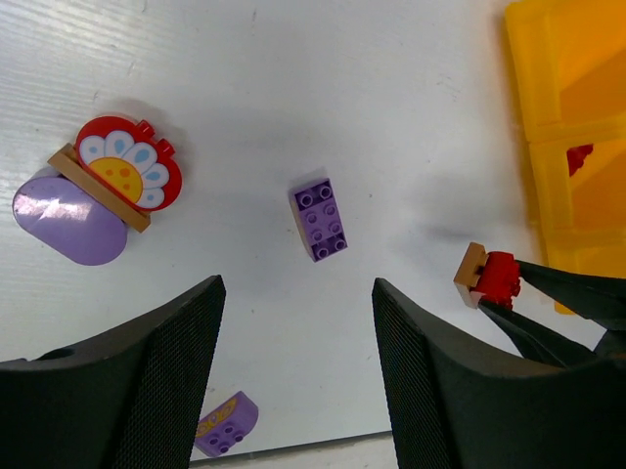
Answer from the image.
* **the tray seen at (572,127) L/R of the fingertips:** right
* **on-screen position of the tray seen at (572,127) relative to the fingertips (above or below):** above
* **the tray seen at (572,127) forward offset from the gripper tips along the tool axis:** 200 millimeters
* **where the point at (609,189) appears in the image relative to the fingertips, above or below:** above
